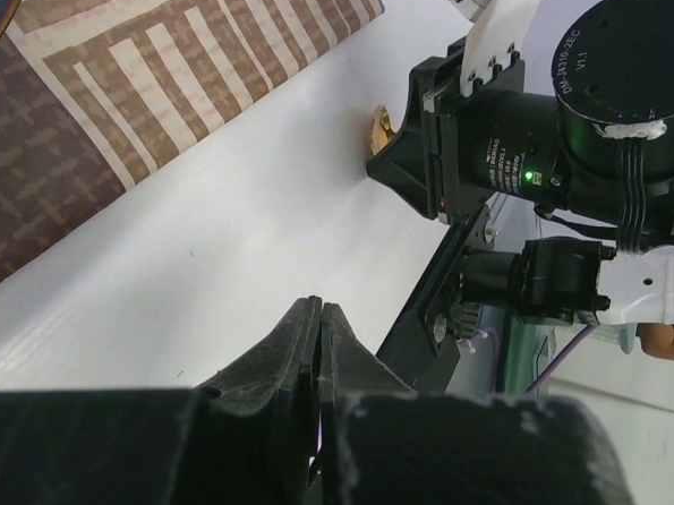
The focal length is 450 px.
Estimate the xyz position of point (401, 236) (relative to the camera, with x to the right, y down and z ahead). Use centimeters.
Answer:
(5.8, -1.5, 40.1)

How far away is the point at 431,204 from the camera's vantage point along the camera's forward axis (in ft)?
0.945

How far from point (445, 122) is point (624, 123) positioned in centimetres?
9.7

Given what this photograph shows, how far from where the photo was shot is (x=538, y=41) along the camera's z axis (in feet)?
1.981

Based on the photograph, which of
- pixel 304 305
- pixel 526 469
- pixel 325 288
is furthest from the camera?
pixel 325 288

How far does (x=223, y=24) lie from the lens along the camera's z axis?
23.2cm

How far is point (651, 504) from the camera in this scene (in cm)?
183.2

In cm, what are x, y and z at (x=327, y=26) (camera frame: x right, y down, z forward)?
(-0.6, -14.7, 28.9)

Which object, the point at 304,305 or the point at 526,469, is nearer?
the point at 526,469

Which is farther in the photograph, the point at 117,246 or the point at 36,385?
the point at 117,246

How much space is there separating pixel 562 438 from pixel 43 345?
200 millimetres

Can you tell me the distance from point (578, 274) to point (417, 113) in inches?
9.59

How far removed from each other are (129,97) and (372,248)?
0.218 meters

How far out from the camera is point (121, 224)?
0.200 metres

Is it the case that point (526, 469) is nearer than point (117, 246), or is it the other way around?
point (526, 469)

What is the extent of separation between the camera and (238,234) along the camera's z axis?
0.254m

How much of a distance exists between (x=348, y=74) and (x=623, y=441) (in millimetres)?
2374

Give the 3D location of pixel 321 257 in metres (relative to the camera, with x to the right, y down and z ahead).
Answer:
(-0.011, 0.004, 0.314)

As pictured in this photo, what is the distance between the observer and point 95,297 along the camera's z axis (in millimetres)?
192

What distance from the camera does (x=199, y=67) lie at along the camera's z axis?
0.222 meters

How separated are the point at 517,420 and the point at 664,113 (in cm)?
15.4

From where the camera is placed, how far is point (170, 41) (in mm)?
209

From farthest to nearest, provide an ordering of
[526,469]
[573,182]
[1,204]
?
[573,182] > [1,204] > [526,469]
